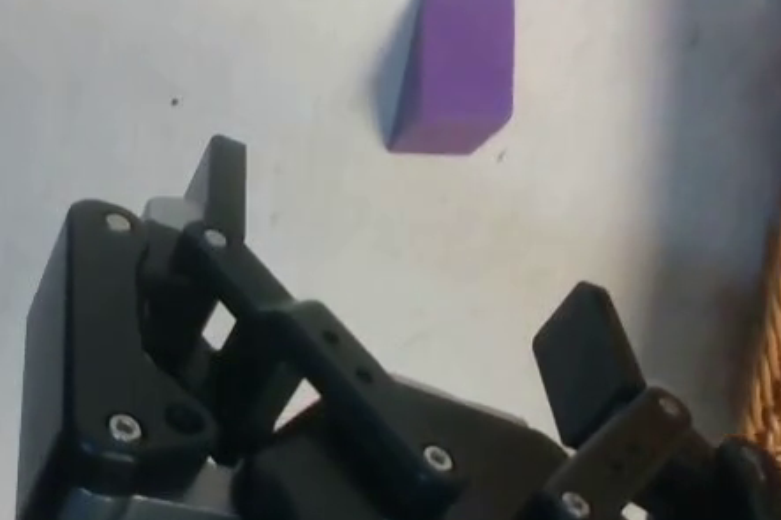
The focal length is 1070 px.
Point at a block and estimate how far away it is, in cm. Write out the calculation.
Pixel: (452, 64)
Endpoints: (407, 64), (514, 72)
Size in pixels = √((514 - 407)² + (72 - 64)²) = 107 px
Real size ≈ 3.3 cm
Depth = focal length · real size / size in pixels = 1070 · 3.3 / 107 = 33.0 cm
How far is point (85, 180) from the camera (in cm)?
36.9
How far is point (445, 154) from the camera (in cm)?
37.0
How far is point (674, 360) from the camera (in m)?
0.444
